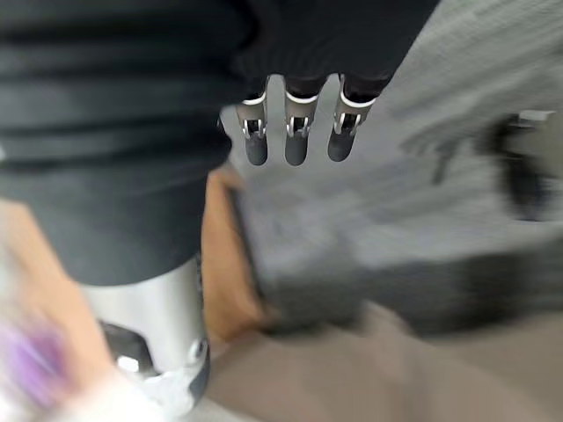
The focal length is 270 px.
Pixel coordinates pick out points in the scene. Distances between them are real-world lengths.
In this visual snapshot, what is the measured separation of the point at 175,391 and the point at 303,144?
155 mm

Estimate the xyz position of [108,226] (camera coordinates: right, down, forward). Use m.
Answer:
(-0.035, 0.001, 0.056)

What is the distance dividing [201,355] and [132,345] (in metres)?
0.025

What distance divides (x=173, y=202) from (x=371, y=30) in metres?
0.056

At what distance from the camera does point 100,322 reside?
73mm

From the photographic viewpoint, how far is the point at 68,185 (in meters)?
0.049

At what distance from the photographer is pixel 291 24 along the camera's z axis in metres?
0.049

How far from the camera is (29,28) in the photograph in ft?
0.117

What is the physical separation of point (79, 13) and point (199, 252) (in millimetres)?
59

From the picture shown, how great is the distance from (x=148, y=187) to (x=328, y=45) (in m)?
0.048

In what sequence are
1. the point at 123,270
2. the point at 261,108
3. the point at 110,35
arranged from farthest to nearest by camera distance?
the point at 261,108
the point at 123,270
the point at 110,35

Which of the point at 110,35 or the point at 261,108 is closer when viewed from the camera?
the point at 110,35

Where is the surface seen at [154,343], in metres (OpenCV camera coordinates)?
(-0.034, 0.034, 0.074)

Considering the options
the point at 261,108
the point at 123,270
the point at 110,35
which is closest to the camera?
the point at 110,35

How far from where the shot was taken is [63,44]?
0.123 feet

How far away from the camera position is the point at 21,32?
3.6cm

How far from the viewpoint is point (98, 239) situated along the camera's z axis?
58mm

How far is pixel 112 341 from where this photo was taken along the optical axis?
74mm

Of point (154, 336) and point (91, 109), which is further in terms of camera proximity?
point (154, 336)

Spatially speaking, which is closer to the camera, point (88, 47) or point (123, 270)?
point (88, 47)

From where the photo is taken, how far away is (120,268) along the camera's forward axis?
0.063 m

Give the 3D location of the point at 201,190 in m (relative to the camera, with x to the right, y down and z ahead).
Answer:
(-0.018, -0.008, 0.066)
